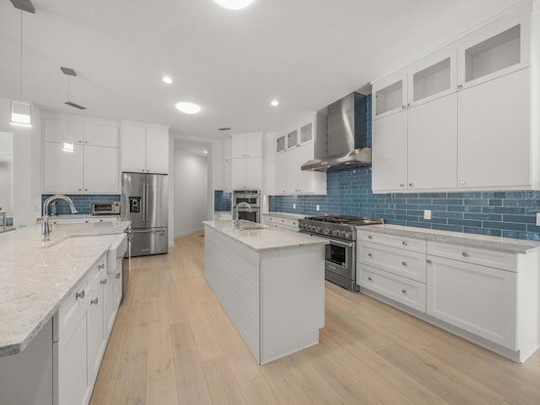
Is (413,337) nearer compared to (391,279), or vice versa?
(413,337)

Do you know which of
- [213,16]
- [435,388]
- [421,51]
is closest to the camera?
[435,388]

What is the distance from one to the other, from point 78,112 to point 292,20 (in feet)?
14.2

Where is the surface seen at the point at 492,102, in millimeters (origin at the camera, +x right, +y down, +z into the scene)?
(1927, -874, 2082)

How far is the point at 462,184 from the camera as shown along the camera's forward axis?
2280 mm

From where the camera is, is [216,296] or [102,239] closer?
[102,239]

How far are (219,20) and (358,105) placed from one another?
2.31 m

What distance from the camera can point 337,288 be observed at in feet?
10.5

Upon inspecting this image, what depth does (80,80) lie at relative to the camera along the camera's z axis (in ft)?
9.62

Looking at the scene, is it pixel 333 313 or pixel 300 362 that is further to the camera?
pixel 333 313

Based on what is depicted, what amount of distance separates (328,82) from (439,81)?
4.10 ft

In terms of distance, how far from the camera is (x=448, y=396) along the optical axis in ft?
4.96

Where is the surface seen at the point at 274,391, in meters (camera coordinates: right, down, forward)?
(0.02, 1.22, 1.49)

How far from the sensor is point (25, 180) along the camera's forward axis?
3.62 m

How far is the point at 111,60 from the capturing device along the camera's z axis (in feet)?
8.19

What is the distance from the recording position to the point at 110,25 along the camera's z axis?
199 centimetres

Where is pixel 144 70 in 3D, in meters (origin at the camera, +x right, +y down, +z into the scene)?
(-1.56, -1.62, 2.72)

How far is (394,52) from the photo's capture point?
2.51 m

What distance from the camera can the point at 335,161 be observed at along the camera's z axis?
11.1ft

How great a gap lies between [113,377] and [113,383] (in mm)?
68

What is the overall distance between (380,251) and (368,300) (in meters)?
0.62

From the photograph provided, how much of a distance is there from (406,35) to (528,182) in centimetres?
166

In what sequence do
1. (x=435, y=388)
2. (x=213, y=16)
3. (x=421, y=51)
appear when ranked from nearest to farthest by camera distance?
1. (x=435, y=388)
2. (x=213, y=16)
3. (x=421, y=51)
